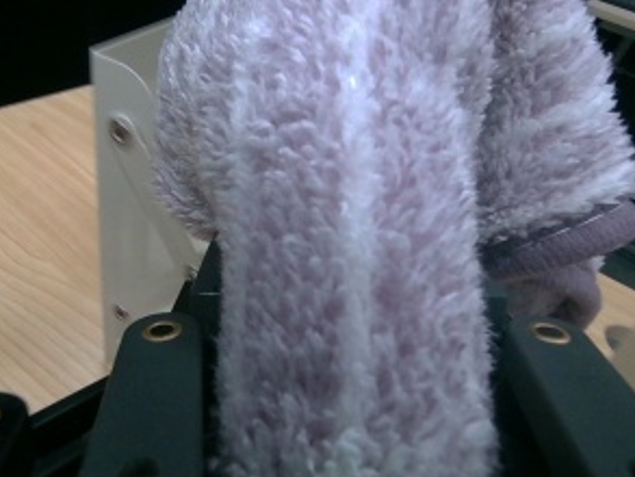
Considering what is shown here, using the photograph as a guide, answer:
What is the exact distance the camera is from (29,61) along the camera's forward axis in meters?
1.158

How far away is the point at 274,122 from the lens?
6.7 centimetres

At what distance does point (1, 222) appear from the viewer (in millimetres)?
305

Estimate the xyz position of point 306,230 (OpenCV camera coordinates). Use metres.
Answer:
(-0.002, -0.001, 0.064)

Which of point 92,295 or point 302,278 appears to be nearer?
point 302,278

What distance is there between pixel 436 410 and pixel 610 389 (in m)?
0.023

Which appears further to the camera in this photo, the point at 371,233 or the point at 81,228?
the point at 81,228

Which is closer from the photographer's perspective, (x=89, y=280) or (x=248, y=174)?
(x=248, y=174)

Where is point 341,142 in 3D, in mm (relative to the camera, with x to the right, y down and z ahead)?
(3, -13, 65)

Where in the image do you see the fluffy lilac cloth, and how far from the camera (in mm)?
(352,250), 63 mm

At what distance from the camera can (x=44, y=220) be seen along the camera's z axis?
31.7 cm

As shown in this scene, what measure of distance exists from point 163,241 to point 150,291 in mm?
33

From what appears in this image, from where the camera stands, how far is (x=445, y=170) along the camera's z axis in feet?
0.228

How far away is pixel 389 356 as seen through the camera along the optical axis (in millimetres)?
61

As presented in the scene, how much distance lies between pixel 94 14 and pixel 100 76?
4.562ft

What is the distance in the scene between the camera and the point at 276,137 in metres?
0.067

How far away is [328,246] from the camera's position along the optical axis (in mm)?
63

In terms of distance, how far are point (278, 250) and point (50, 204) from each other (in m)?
0.325
